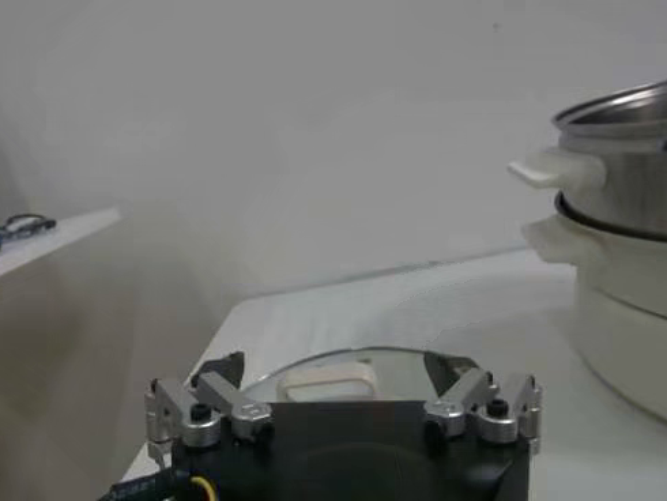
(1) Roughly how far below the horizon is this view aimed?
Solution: 17°
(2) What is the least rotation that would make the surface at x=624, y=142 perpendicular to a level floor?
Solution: 1°
